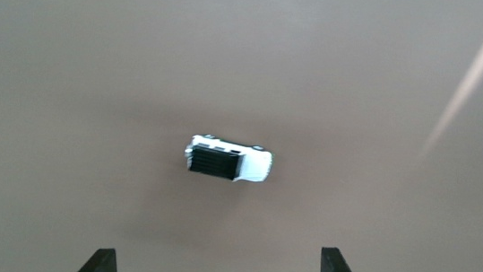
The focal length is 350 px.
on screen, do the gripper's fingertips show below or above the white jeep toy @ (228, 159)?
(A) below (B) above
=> A
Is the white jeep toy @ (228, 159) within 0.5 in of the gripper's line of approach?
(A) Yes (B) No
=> B
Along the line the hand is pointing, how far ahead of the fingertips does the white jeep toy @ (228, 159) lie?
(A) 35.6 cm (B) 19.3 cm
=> A
